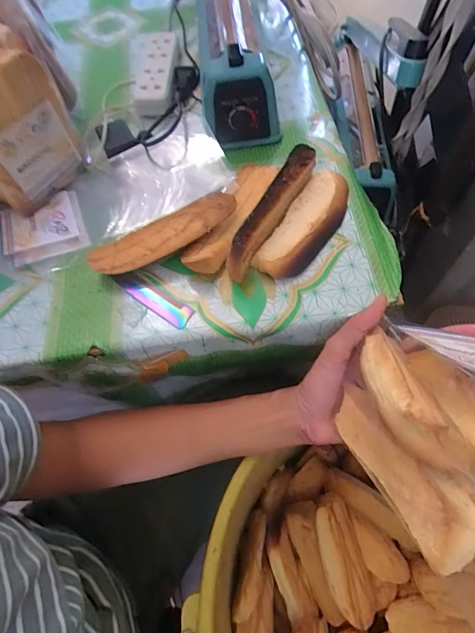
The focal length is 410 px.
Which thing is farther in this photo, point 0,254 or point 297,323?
point 0,254

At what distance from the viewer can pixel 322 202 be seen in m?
0.388

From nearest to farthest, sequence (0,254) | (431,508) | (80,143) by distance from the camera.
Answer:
(431,508) → (0,254) → (80,143)

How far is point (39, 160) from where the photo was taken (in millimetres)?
403

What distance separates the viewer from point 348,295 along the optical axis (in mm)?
359

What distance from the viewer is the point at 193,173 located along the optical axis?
1.377 ft

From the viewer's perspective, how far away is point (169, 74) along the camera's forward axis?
500mm

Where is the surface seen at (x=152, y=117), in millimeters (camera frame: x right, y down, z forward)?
(-103, -242, 498)

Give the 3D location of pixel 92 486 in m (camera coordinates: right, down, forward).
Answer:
(-0.133, 0.155, 0.374)

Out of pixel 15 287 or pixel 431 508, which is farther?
pixel 15 287

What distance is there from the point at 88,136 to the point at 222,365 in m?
0.331

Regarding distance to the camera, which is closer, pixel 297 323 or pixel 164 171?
pixel 297 323

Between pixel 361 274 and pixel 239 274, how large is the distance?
0.359 ft

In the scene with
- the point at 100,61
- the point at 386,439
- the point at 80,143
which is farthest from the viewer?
the point at 100,61

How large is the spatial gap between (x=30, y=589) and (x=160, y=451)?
0.144 m

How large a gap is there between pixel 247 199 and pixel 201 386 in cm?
23.1

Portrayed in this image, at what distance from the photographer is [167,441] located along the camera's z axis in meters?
0.373

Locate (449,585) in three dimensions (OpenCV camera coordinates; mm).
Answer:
(228, 291, 442)

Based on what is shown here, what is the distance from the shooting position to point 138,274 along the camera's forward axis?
0.379 meters

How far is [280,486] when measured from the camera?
0.547m

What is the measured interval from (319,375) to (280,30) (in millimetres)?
543

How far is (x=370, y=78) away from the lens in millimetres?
726

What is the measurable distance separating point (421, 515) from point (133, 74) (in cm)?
56.5
